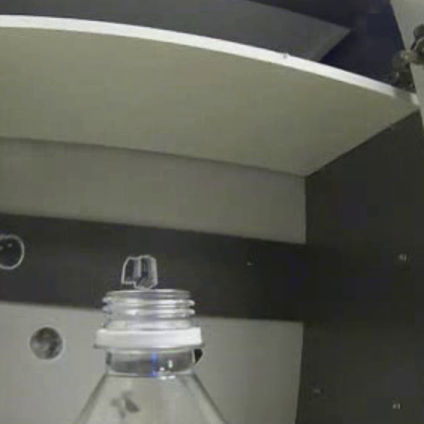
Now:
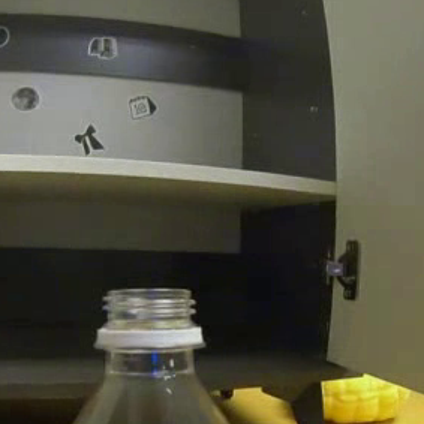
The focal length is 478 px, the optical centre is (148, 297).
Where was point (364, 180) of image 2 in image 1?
out of view
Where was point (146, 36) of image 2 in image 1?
[192, 247]
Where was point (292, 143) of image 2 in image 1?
[365, 420]
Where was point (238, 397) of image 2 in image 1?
out of view
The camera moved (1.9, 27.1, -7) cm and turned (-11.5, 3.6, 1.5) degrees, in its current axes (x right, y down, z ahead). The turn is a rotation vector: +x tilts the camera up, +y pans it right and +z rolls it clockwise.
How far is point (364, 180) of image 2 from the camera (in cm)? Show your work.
Match in image 1: out of view, so can't triangulate
Depth by eye ≈ 40.2 cm
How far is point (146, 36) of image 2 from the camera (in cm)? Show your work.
Match in image 1: (192, 247)
Lens distortion: too large to triangulate
Depth by eye ≈ 64.6 cm
